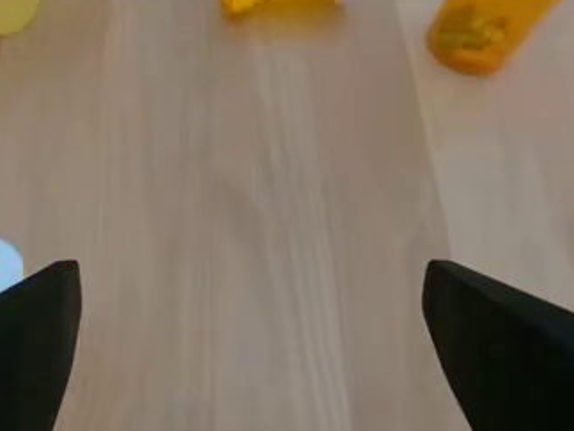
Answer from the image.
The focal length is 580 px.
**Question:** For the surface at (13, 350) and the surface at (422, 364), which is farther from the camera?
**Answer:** The surface at (422, 364).

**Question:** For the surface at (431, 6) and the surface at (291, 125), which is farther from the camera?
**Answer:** The surface at (431, 6).

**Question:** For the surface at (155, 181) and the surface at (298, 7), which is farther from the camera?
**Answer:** The surface at (298, 7).

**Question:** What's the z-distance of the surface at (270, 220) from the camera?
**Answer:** 22.6 cm.

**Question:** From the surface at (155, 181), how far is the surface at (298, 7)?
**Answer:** 11.5 cm.

